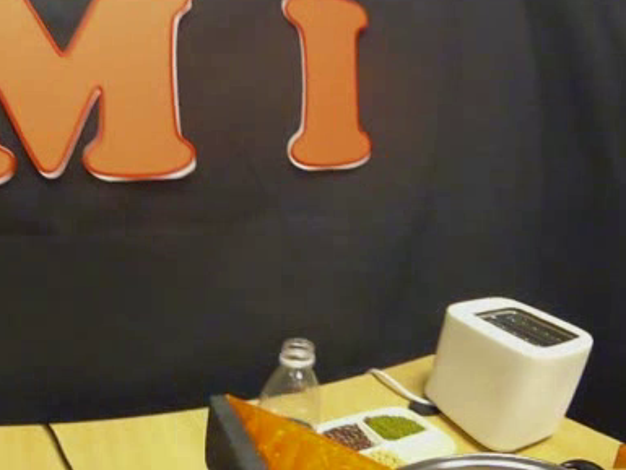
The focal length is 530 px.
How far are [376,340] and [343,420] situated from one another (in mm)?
256

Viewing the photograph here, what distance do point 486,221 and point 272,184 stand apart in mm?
479

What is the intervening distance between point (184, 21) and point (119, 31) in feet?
0.307

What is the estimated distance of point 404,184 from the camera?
86.8 centimetres

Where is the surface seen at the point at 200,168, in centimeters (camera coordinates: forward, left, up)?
(67.5, 14.8, 10.0)

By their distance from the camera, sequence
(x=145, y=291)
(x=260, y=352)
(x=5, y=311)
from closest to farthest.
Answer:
(x=5, y=311), (x=145, y=291), (x=260, y=352)

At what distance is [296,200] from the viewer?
2.515ft

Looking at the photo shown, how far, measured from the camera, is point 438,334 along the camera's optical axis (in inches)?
38.62

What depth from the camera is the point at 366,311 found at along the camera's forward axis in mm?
876

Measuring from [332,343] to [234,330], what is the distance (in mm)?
185

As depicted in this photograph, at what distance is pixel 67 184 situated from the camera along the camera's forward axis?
1.920 ft

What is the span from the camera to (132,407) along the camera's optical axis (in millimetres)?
701

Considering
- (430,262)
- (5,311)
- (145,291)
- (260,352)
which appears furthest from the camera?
(430,262)

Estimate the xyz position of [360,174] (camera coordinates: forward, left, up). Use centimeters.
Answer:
(82.0, -7.7, 10.2)

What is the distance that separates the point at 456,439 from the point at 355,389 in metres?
0.212

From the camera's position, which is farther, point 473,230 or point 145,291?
point 473,230

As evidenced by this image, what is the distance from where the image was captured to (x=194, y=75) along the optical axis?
2.118 ft

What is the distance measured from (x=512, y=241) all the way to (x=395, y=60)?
48.0 cm

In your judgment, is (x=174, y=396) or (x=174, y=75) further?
(x=174, y=396)

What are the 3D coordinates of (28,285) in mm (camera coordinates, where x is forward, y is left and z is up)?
(584, 353, -80)

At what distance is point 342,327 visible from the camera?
0.857 meters

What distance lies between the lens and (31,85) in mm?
535

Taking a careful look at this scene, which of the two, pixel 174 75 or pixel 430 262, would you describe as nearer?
pixel 174 75
